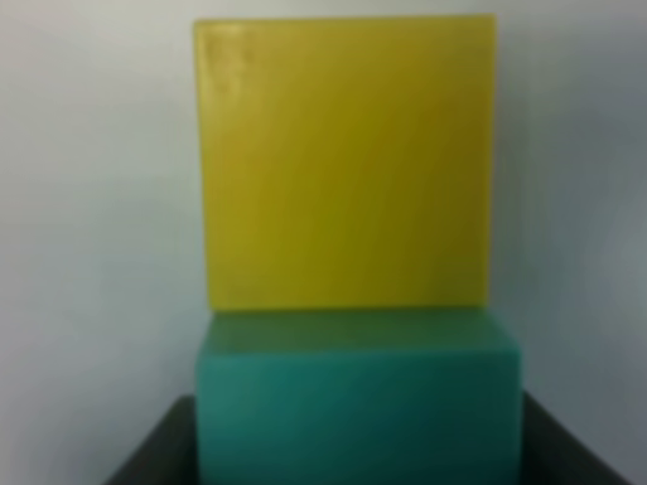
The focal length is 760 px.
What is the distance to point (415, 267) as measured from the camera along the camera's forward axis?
113 mm

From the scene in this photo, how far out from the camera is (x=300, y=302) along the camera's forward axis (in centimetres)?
11.3

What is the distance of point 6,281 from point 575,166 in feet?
0.35

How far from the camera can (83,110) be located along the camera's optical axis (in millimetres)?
136

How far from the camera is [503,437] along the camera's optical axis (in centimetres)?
10.4

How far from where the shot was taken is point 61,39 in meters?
0.13

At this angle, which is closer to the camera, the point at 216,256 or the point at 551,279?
the point at 216,256

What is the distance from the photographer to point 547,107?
0.458ft

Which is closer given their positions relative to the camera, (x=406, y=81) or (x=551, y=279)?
(x=406, y=81)

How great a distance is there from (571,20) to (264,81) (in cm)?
6.3

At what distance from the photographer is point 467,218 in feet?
0.36

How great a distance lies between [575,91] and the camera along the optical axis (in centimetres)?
13.9

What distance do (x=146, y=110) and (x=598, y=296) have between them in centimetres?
9.2

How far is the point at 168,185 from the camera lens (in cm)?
14.0

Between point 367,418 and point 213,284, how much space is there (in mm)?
30

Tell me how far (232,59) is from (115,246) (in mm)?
53

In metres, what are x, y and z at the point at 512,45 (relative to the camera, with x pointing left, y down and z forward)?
(-0.034, -0.035, 0.137)

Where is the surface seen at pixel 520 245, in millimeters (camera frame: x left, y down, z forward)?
(-37, 0, 145)

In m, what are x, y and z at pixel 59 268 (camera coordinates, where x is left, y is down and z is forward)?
(0.049, 0.005, 0.142)

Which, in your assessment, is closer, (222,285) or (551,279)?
(222,285)
